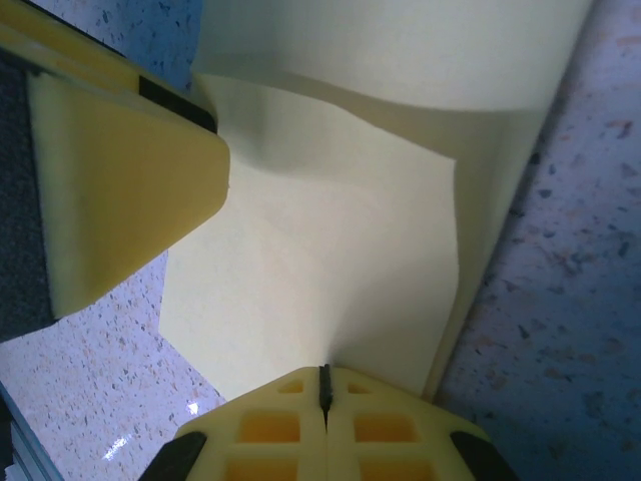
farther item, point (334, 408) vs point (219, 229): point (219, 229)
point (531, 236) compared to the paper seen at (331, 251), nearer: point (531, 236)
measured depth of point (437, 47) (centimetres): 6.8
